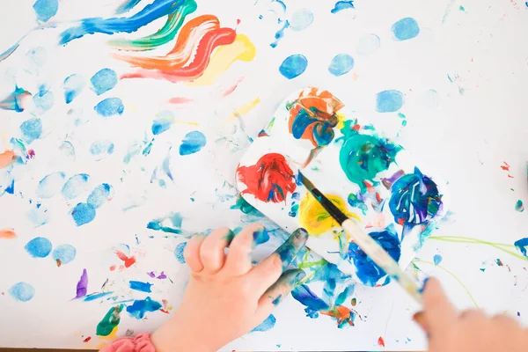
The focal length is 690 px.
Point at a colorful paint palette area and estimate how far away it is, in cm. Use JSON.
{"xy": [342, 180], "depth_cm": 51.0}
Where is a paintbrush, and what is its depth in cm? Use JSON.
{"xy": [365, 242], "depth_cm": 45.3}
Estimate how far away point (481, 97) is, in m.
0.526
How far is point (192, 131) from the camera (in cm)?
52.6
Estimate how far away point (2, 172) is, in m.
0.523
